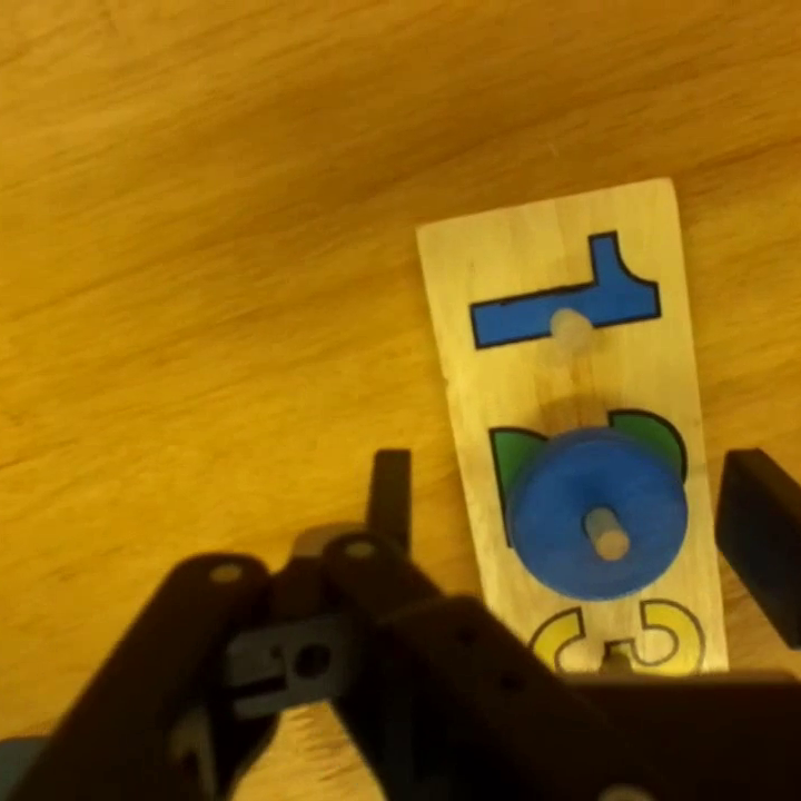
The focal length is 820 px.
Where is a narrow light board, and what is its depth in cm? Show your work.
Pixel: (580, 251)
Edges: (459, 457), (701, 423)
Size in pixels = sqrt((701 - 459)**2 + (457 - 423)**2) = 244 px
Physical size ~ 5.4 cm
Distance from the camera = focal length * physical size / size in pixels = 820 * 5.4 / 244 = 18.1 cm
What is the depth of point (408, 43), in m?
0.166
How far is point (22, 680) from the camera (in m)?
0.202
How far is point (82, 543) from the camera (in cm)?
19.3
